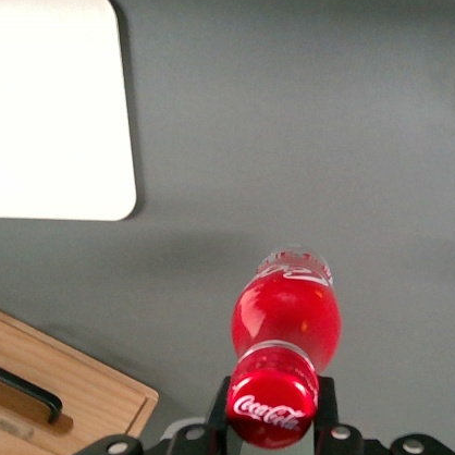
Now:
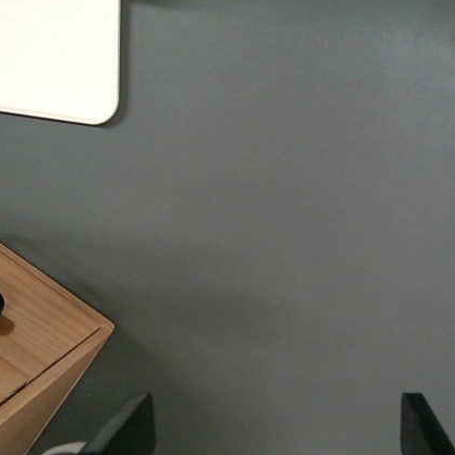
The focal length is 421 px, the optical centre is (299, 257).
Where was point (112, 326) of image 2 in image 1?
[156, 394]
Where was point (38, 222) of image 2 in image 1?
[73, 310]
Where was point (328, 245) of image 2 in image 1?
[350, 302]
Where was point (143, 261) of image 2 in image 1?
[177, 334]
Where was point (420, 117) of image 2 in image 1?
[428, 178]
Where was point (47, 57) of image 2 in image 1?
[62, 161]
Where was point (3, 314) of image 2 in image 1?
[62, 412]
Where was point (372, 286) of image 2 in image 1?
[396, 334]
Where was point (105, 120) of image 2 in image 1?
[126, 215]
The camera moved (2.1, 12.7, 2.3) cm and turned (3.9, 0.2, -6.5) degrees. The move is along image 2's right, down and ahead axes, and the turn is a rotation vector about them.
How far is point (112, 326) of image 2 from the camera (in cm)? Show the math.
Match in image 1: (156, 394)
Lens distortion: small
Without the rotation = (156, 394) rotated by (-3.9, -0.2, 6.5) degrees = (134, 409)
Shift in y = 409 - 326 = 83 px
Pixels from centre = 409 - 257 = 152 px
Depth = (focal length * move down - pixels from centre * move ahead) / shift = (421 * 12.7 - 152 * 2.3) / 83 = (5346.7 - 349.6) / 83 = 4997.1 / 83 = 60.2 cm
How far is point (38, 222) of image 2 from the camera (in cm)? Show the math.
Match in image 1: (73, 310)
Lens distortion: small
Without the rotation = (73, 310) rotated by (-3.9, -0.2, 6.5) degrees = (63, 313)
Shift in y = 313 - 222 = 91 px
Pixels from centre = 313 - 257 = 56 px
Depth = (focal length * move down - pixels from centre * move ahead) / shift = (421 * 12.7 - 56 * 2.3) / 91 = (5346.7 - 128.8) / 91 = 5217.9 / 91 = 57.3 cm
